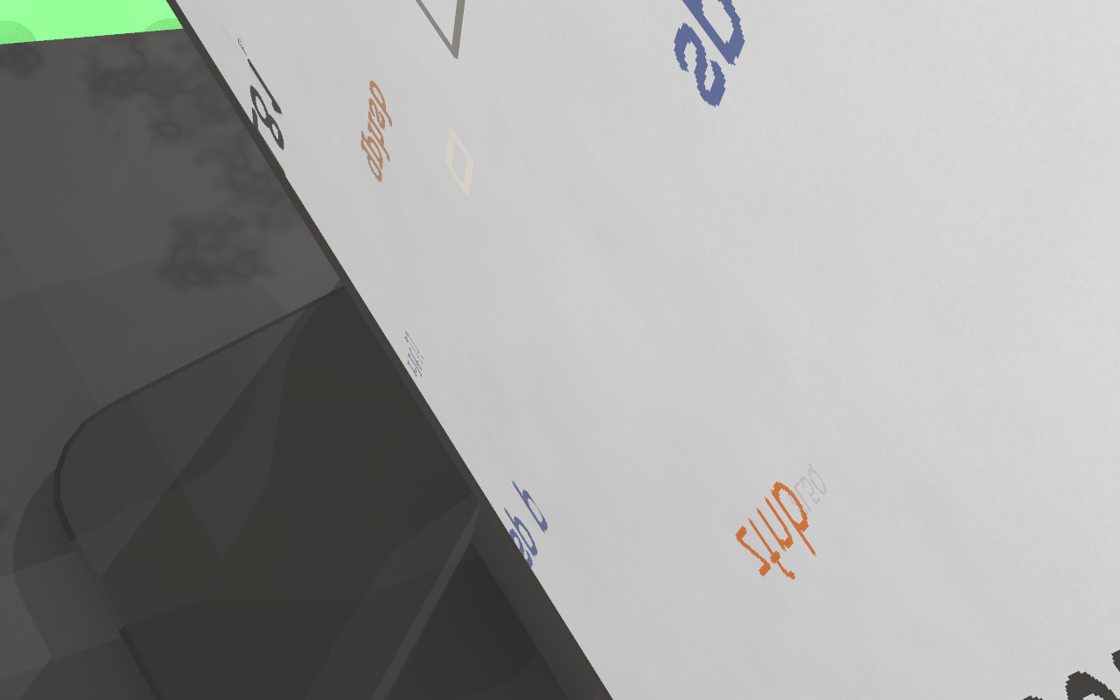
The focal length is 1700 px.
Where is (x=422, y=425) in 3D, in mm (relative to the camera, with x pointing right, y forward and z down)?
(-38, 467, 21)

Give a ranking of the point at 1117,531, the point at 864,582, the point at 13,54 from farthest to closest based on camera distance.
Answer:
the point at 13,54
the point at 864,582
the point at 1117,531

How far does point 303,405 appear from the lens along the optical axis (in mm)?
465

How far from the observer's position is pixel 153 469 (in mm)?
453

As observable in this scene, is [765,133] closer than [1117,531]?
No

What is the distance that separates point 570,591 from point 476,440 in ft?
0.12

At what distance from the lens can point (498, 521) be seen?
0.38 m

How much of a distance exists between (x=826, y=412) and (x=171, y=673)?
0.908ft

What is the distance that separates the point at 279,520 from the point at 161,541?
3.1 centimetres

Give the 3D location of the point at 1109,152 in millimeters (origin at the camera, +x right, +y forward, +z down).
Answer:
(43, 134, -16)

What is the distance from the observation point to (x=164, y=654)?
43.5 centimetres

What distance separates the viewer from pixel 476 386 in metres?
0.34

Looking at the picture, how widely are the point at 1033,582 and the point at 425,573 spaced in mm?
290

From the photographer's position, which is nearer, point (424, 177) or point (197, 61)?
point (424, 177)

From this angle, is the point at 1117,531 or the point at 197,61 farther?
the point at 197,61

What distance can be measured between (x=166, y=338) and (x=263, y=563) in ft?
0.24

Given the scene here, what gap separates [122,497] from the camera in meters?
0.45

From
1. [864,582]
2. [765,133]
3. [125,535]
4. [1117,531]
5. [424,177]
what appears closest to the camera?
[1117,531]

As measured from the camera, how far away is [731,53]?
0.18 m

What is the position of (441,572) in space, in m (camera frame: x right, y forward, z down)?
(-0.032, 0.452, 0.059)

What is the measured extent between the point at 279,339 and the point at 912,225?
327 millimetres

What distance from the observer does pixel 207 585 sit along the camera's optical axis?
44.3cm

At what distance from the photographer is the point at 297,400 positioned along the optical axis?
18.34 inches
